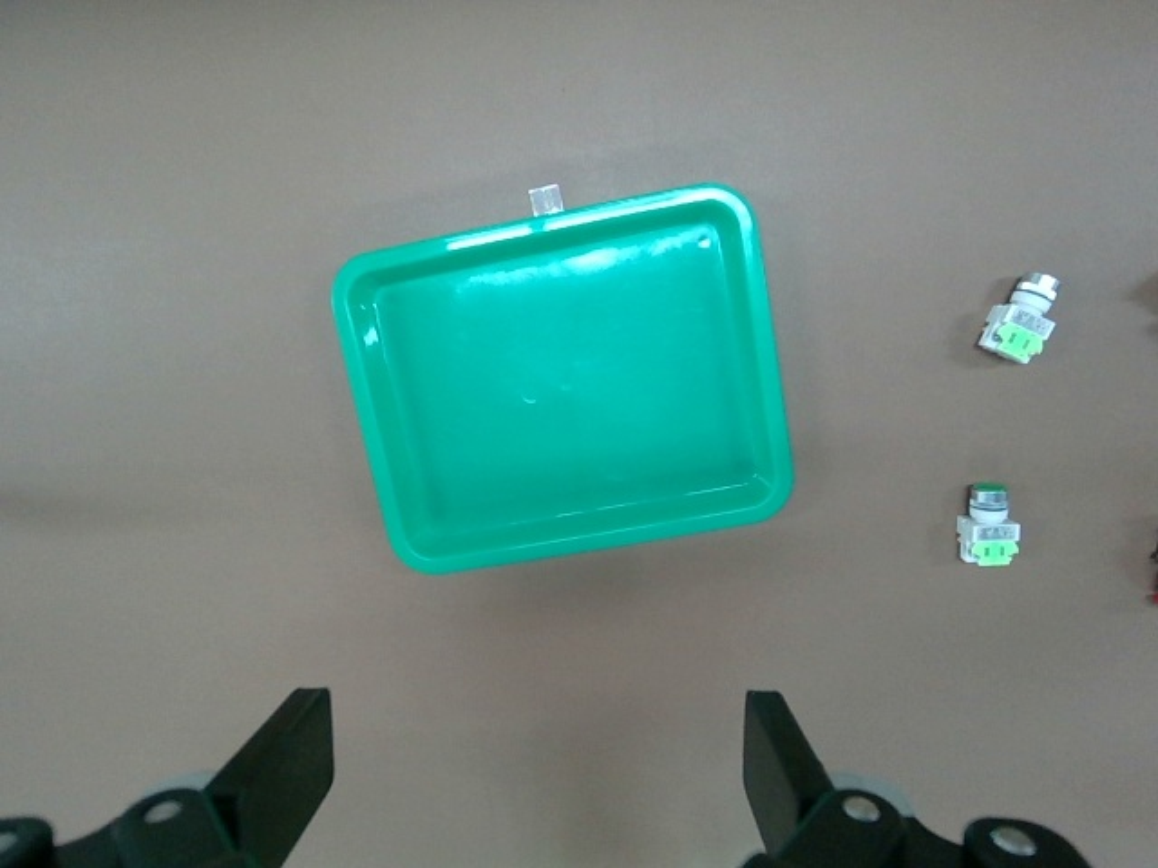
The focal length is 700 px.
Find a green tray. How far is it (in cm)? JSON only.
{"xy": [563, 380], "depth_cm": 57.2}
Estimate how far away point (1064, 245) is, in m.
0.53
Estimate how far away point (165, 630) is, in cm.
63.7
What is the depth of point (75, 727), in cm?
66.2
